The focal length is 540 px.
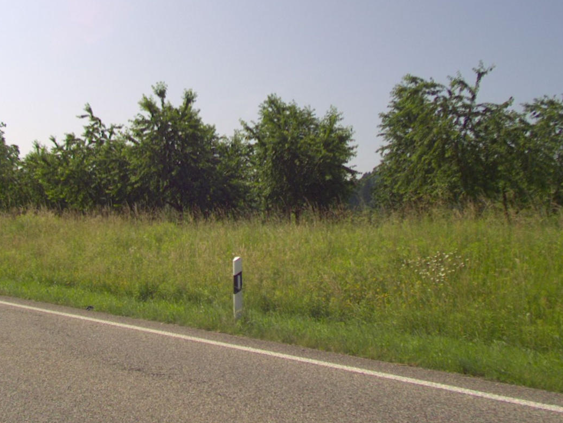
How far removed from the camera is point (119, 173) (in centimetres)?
2637

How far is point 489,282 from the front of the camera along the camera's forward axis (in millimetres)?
8569

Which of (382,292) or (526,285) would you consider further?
(382,292)

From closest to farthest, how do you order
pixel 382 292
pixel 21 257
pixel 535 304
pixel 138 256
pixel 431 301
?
1. pixel 535 304
2. pixel 431 301
3. pixel 382 292
4. pixel 138 256
5. pixel 21 257

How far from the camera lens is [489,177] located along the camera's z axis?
70.0ft

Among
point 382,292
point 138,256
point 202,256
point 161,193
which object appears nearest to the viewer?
point 382,292

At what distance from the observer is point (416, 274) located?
9101 mm

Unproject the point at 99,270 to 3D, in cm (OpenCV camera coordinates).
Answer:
(-417, 131, 1189)

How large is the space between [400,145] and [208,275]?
70.2 ft

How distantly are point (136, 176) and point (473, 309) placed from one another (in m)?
20.0

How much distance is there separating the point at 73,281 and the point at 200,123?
575 inches

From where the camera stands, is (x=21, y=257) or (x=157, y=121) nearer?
(x=21, y=257)

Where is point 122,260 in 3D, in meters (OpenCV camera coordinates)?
(-3.83, 1.15, 12.49)

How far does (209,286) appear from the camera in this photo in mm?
9992

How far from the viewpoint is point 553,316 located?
7.70m

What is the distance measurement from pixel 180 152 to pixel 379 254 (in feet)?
56.2

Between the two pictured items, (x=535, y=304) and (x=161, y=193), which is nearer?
(x=535, y=304)

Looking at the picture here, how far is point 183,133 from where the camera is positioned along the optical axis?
2446 cm

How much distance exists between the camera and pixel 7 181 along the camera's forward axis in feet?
101

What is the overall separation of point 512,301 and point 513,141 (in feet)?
50.8

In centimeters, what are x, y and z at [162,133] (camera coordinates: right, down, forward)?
(-555, -354, 2457)

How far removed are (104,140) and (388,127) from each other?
15.5m

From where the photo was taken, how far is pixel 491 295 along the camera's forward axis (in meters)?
8.07
